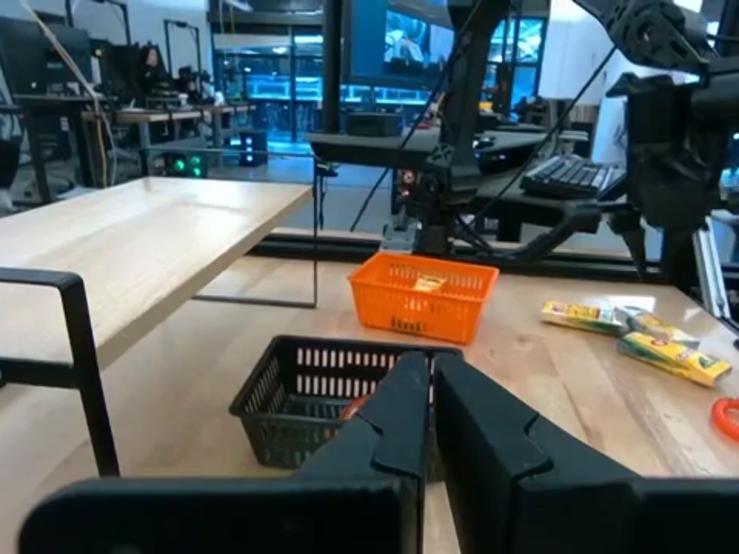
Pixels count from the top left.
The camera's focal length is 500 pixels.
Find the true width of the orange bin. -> about 14.2 cm
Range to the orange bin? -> about 53.6 cm
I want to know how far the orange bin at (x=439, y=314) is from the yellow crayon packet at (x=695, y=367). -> about 25.2 cm
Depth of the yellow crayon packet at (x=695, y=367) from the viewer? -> about 47.7 cm
